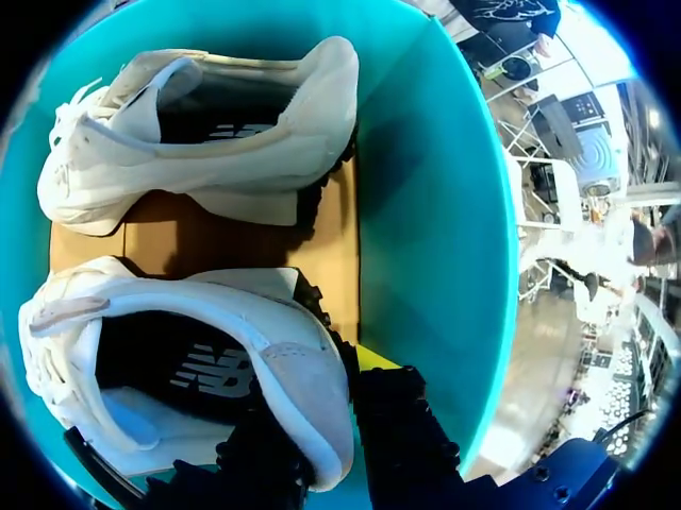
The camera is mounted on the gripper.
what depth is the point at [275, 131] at 7.5cm
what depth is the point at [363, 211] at 18.3cm
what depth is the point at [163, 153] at 6.4cm
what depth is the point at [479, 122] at 7.0cm
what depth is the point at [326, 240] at 18.2cm
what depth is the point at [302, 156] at 9.5cm
